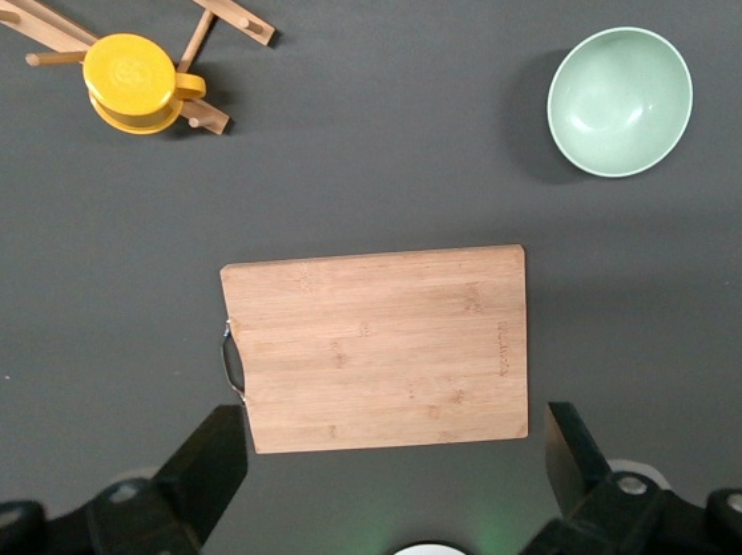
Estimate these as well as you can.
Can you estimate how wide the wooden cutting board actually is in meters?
0.324 meters
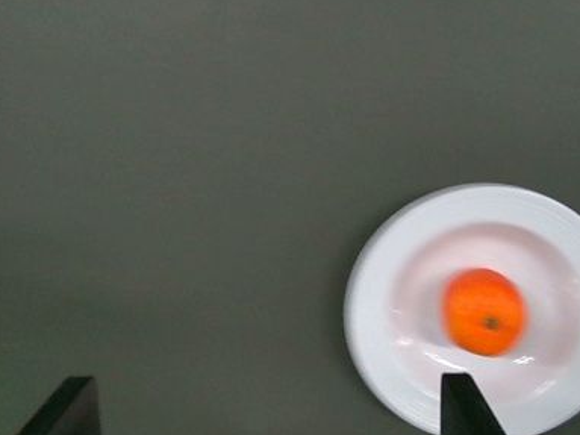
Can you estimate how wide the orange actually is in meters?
0.064 meters
